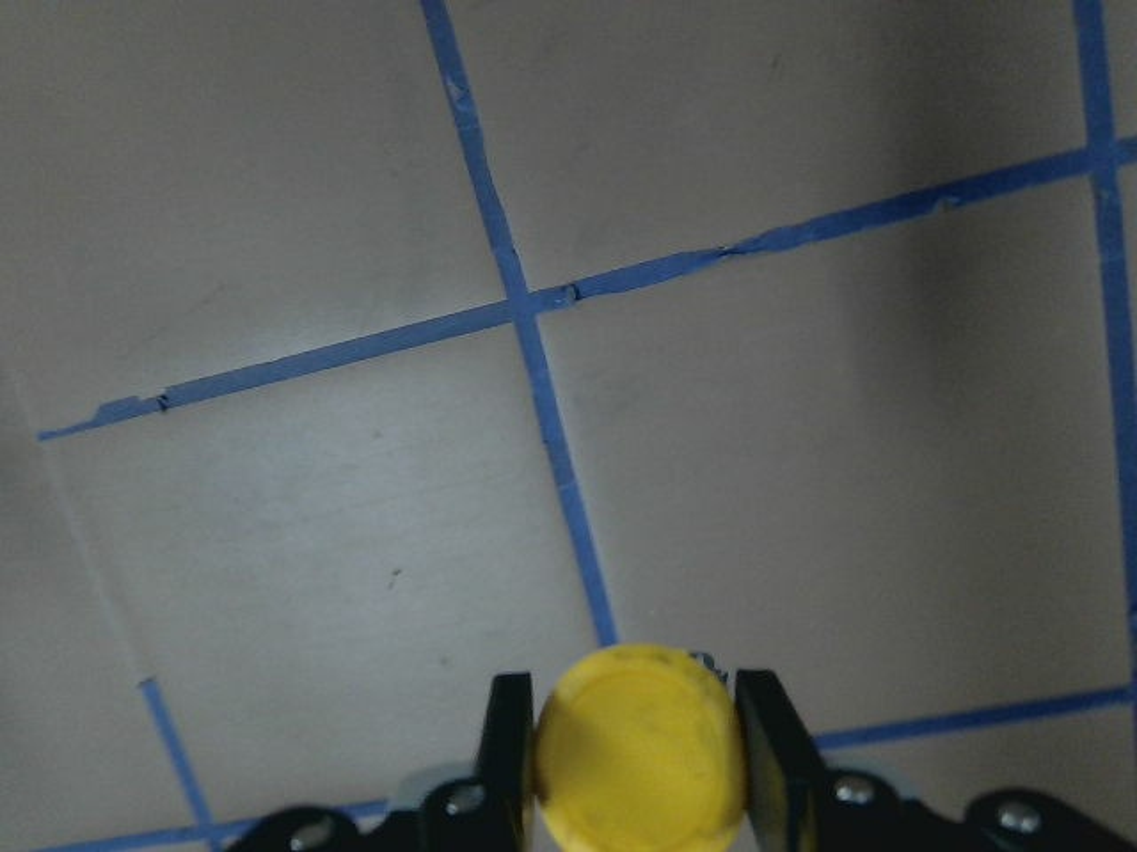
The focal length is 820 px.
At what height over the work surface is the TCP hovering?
21.8 centimetres
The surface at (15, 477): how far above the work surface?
0.0 centimetres
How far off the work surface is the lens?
35.5 centimetres
